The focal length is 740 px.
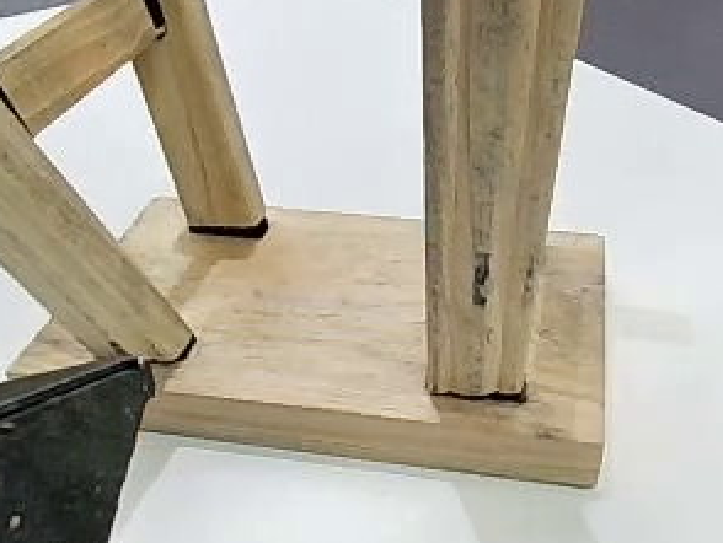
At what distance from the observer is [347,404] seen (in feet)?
0.919

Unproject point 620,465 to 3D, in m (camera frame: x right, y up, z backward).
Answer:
(0.099, -0.074, -0.272)

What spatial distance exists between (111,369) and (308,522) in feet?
0.617

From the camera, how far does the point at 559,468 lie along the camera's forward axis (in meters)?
0.262

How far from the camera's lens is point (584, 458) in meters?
0.256

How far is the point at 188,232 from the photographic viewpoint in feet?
1.276

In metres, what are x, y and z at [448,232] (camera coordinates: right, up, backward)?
(0.027, 0.012, -0.230)

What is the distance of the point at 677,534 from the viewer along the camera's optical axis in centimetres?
24.8

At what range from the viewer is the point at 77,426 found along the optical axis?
0.283ft

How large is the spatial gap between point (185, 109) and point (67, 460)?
0.904 ft

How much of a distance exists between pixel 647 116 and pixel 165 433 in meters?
0.369

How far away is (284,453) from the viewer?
297 mm

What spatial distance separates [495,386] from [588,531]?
6.2 cm

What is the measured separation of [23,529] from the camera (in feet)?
0.244

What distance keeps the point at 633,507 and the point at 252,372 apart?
0.510ft

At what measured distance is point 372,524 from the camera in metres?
0.264

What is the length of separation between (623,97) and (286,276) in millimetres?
301

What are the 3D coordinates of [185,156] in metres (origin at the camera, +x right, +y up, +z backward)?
(-0.078, 0.051, -0.356)
